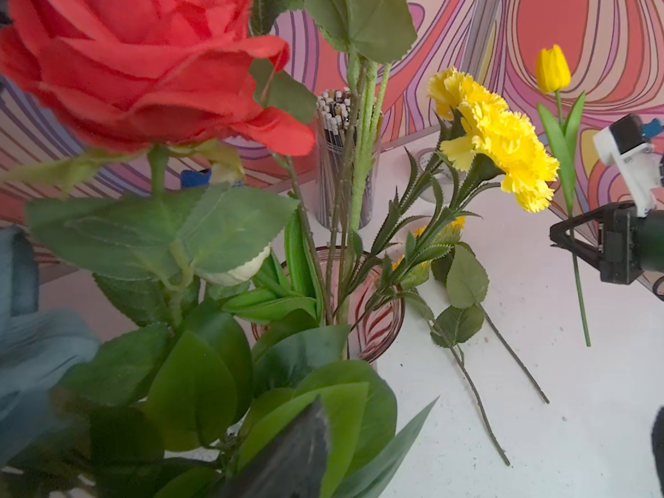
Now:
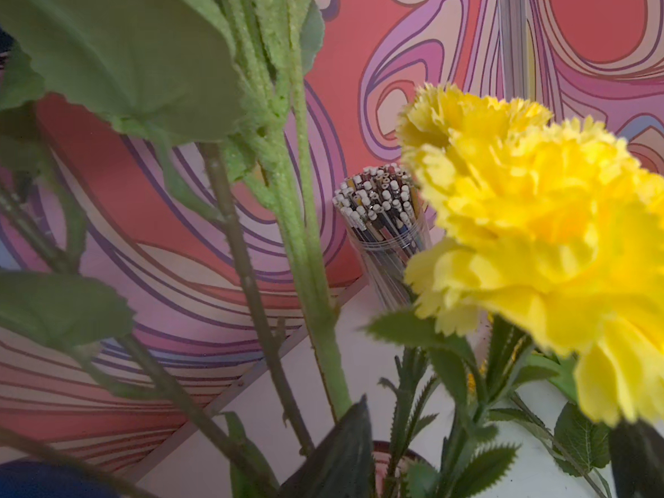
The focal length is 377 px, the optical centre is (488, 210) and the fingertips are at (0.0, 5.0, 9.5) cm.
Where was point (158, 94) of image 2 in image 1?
[367, 36]
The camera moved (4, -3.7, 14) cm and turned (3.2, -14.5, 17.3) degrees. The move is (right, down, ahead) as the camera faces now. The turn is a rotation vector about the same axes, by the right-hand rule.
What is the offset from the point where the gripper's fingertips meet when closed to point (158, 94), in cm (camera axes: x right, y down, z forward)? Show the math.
Same point in image 1: (367, 36)
Lens distortion: small
With the camera's turn undone = (367, 36) rotated by (-3.2, 14.5, -17.3) degrees = (428, 97)
Disparity in x = 428 - 158 = 270 px
Pixels from centre = 428 - 488 = -60 px
Depth = (focal length · move right - pixels from centre · move ahead) / disparity = (377 · 4 - (-60) · 14) / 270 = (1508 - (-840)) / 270 = 2348 / 270 = 8.7 cm
Right of the camera ≈ -7.6 cm
Down from the camera ≈ -2.5 cm
From the fingertips = (right, down, depth) - fingertips = (-7.6, -2.5, 8.7) - (0.0, 5.0, 9.5) = (-7.6, -7.5, -0.8) cm
Between the fingers? no
